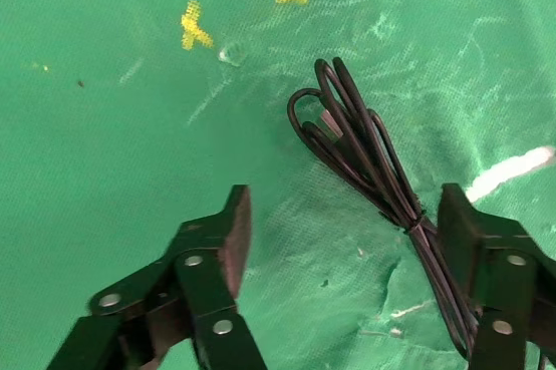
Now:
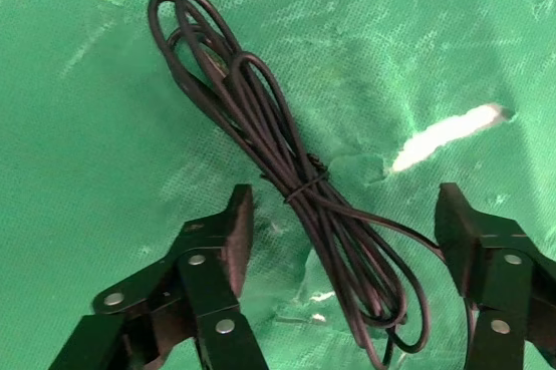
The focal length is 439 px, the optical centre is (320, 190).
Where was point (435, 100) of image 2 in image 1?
[498, 143]
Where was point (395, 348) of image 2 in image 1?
[462, 359]
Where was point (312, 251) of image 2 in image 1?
[393, 273]
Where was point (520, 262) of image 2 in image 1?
on the gripper
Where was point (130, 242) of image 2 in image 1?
hidden
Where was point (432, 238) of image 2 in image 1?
hidden
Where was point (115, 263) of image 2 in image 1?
hidden
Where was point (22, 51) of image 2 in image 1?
[156, 104]
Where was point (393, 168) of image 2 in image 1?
hidden
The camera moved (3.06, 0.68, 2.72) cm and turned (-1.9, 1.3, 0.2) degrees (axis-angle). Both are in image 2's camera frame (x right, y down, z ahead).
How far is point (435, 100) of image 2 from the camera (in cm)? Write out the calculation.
Same point in image 1: (498, 143)
Lens distortion: small
Without the rotation = (498, 143) rotated by (1.9, -1.3, -0.2) degrees = (487, 128)
Parallax in x = 487 − 435 = 52 px
Pixels from centre = 487 − 320 = 167 px
Depth = (focal length × move right − pixels from centre × move ahead) ÷ parallax = (439 × 3.06 − 167 × 2.72) ÷ 52 = (1343.34 − 454.24) ÷ 52 = 889.1 ÷ 52 = 17.1 cm
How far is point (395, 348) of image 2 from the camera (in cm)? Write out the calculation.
Same point in image 1: (462, 359)
Lens distortion: small
Without the rotation = (462, 359) rotated by (1.9, -1.3, -0.2) degrees = (450, 341)
Parallax in x = 450 − 395 = 55 px
Pixels from centre = 450 − 320 = 130 px
Depth = (focal length × move right − pixels from centre × move ahead) ÷ parallax = (439 × 3.06 − 130 × 2.72) ÷ 55 = (1343.34 − 353.6) ÷ 55 = 989.74 ÷ 55 = 18.0 cm
